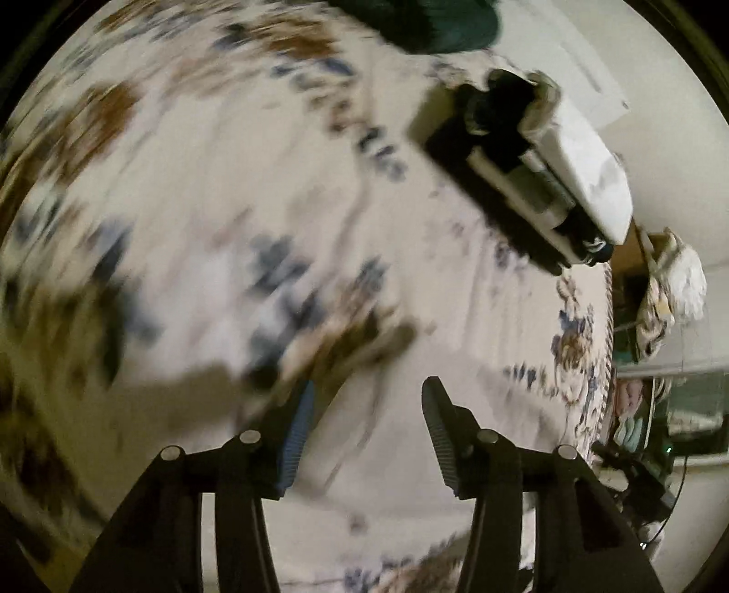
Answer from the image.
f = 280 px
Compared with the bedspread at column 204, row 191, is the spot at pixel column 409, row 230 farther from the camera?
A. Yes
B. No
A.
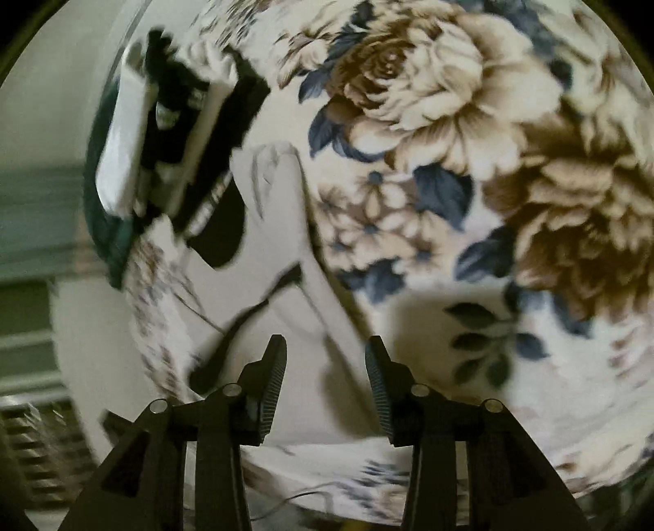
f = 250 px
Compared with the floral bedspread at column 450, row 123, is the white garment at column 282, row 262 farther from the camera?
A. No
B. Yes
B.
